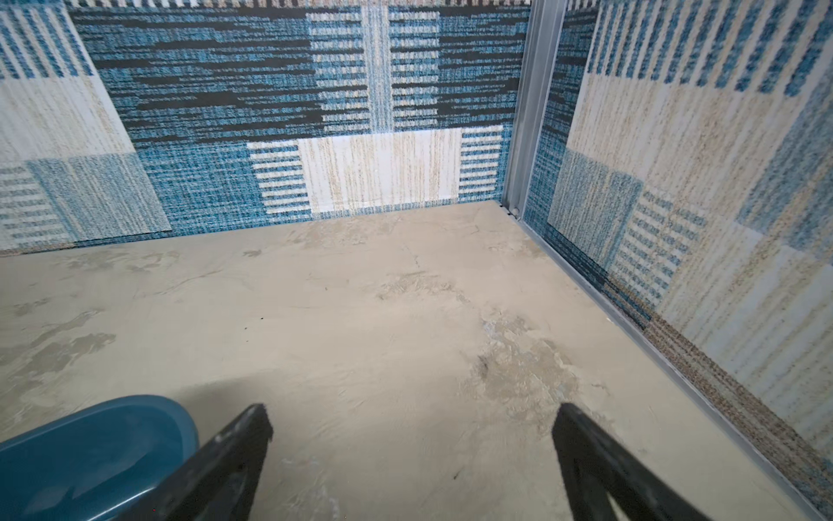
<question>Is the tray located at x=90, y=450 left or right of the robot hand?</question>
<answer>left</answer>
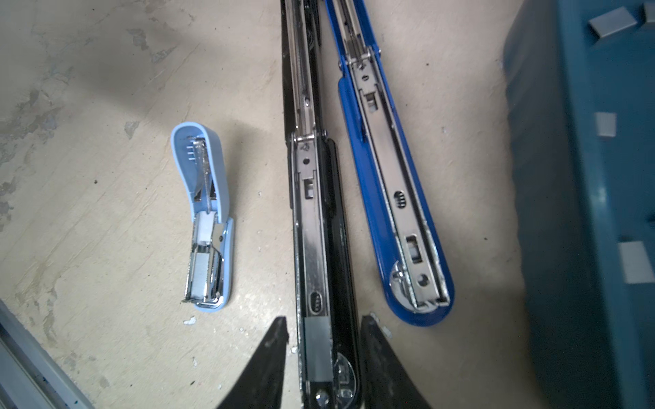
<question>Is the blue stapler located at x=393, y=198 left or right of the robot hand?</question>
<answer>right</answer>
